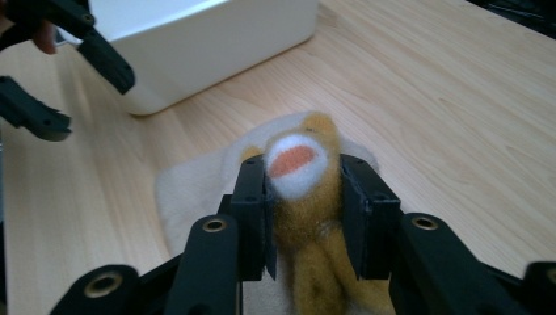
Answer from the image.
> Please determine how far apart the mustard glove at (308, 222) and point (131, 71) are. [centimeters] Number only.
18.3
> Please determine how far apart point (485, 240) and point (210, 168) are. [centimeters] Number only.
22.6
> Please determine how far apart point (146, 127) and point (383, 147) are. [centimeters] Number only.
24.4
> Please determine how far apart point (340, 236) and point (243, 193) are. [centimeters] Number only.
3.6
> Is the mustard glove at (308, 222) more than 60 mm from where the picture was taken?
Yes
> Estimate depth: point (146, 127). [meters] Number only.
0.303
